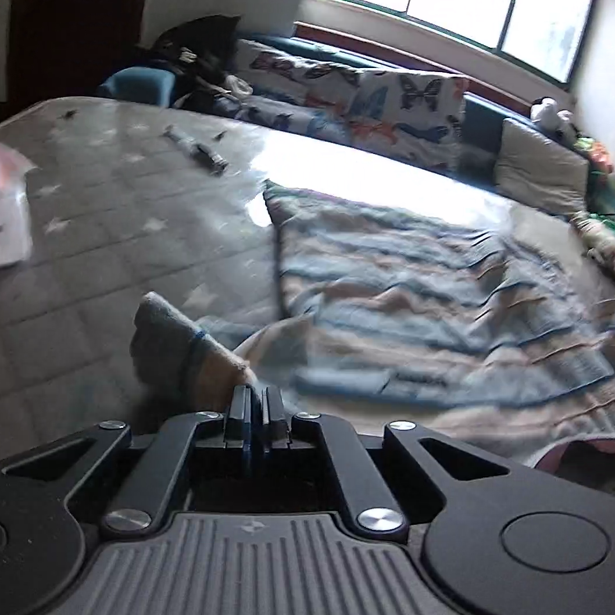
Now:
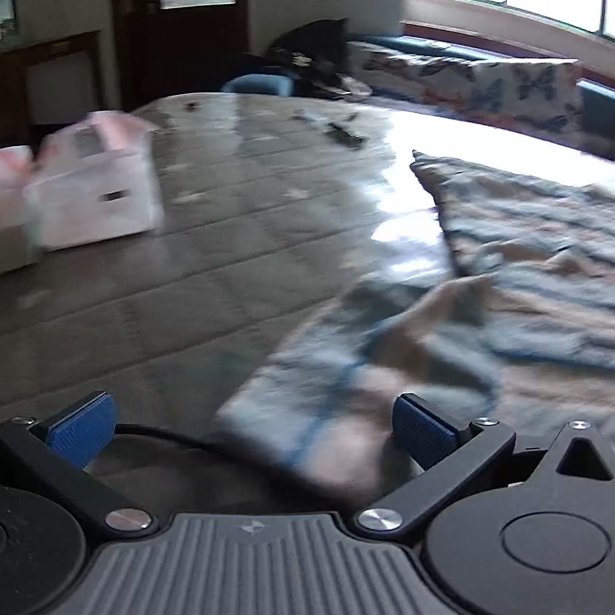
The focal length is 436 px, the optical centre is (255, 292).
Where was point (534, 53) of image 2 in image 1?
[425, 64]
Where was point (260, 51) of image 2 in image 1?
[149, 43]
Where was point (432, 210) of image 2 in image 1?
[275, 245]
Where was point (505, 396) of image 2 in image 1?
hidden
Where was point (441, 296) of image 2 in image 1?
[259, 339]
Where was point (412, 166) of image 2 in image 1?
[264, 197]
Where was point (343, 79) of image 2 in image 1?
[227, 77]
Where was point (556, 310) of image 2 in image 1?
[371, 348]
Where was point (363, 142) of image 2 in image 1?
[223, 167]
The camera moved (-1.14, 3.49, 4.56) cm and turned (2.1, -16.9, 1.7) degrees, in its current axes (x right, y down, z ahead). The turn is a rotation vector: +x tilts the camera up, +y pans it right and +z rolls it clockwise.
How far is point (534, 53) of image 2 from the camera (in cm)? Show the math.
Match in image 1: (425, 64)
Lens distortion: too large to triangulate
Depth ~ 175.5 cm
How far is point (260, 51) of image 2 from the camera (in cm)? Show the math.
Match in image 1: (149, 43)
Lens distortion: too large to triangulate
Depth ~ 200.6 cm
